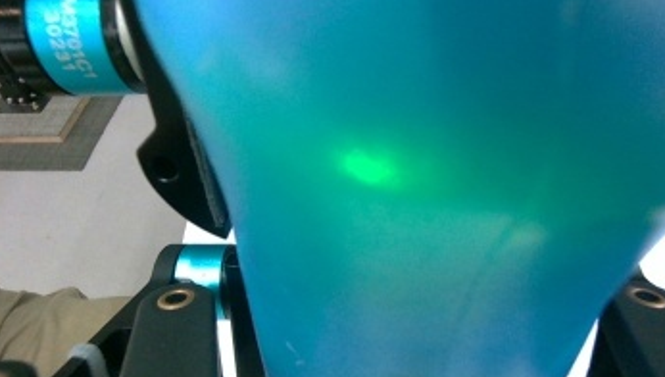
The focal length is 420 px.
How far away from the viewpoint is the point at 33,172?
1.352m

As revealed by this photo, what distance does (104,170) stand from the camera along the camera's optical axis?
53.13 inches

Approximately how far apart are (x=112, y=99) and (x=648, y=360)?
1816 mm

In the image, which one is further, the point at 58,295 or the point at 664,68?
the point at 58,295

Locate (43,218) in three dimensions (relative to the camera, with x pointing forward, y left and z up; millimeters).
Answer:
(1226, 845, -88)

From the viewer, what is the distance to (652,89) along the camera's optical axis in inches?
1.45

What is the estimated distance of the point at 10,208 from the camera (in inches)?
49.41

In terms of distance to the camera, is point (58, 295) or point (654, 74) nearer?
point (654, 74)

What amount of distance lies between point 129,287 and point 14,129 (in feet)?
2.743

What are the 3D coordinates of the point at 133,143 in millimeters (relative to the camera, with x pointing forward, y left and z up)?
(1433, 676, 153)

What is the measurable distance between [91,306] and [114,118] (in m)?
1.303

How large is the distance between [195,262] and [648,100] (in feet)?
0.267

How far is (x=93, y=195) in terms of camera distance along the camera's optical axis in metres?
1.281

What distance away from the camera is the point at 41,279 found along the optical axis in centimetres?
109.1

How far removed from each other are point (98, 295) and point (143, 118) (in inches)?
28.03

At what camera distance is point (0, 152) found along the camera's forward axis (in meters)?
1.413

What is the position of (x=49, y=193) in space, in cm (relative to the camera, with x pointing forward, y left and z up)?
(128.9, 87.0, -1.5)

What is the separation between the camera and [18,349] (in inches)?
14.13

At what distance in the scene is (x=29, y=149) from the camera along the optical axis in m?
1.424

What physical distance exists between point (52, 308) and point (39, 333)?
3.0 centimetres
